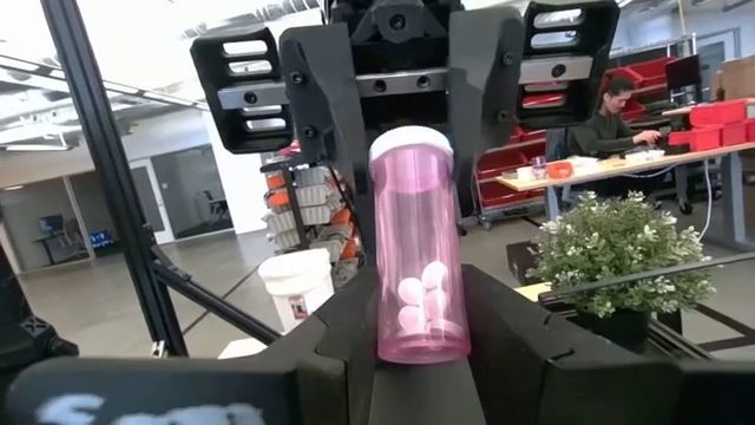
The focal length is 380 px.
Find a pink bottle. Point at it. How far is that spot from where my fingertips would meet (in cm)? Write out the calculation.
Where the fingertips would meet: at (416, 279), depth ≈ 10.9 cm
Pink bottle: at (422, 334), depth ≈ 9.2 cm
Forward = object depth - fingertip depth = 9.2 - 10.9 = -1.7 cm
Right of the fingertips ≈ 0.0 cm
Down from the fingertips ≈ 1.1 cm
Distance = √(forward² + right² + down²) = √((-1.7)² + 0.0² + 1.1²) = 2.0 cm
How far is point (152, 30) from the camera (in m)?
3.673
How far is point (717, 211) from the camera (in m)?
3.021
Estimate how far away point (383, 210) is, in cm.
11.2
